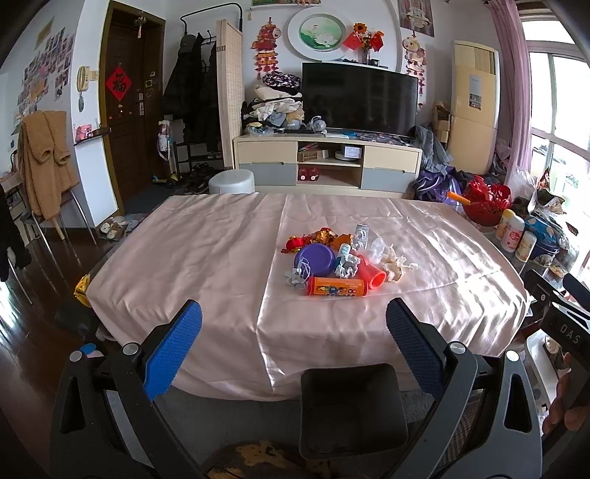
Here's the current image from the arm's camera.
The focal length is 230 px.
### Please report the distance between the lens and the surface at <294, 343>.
Approximately 12.3 in

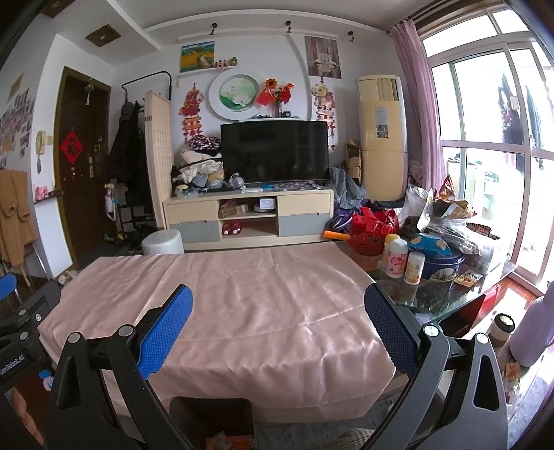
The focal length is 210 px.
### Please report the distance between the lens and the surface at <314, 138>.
Approximately 80.5 in

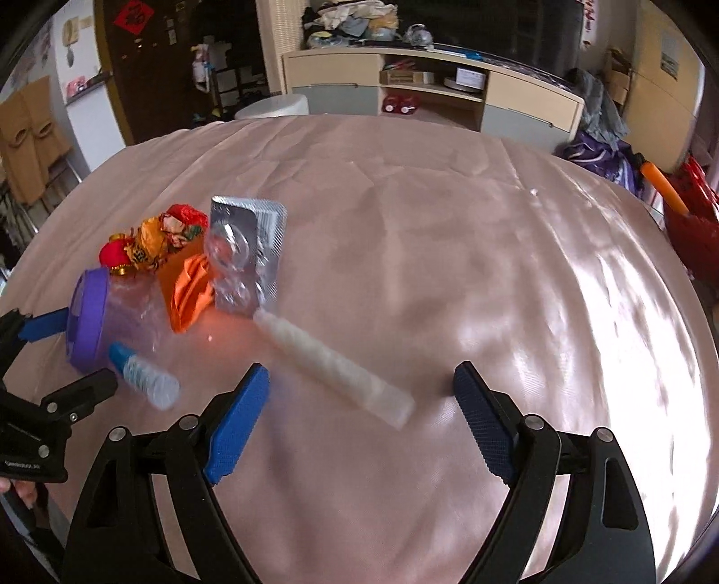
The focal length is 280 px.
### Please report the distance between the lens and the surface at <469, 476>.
Approximately 3.5 in

